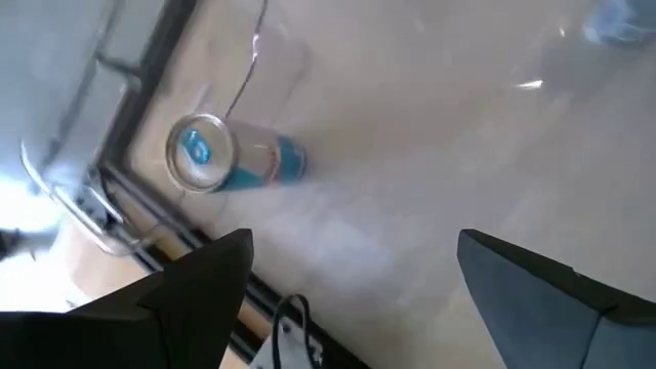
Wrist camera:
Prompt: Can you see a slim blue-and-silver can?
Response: Yes.

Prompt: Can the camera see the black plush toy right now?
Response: No.

